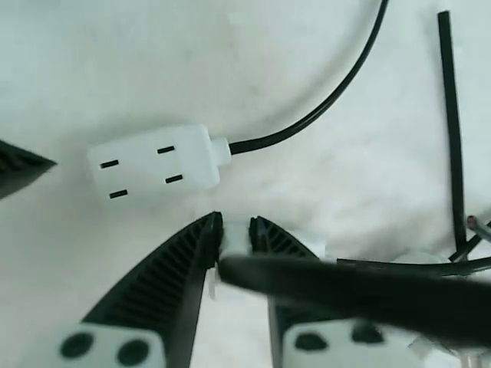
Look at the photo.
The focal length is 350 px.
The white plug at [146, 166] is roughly 25 mm across.
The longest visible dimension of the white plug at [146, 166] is 53 mm.
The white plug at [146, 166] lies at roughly 130 mm from the camera.
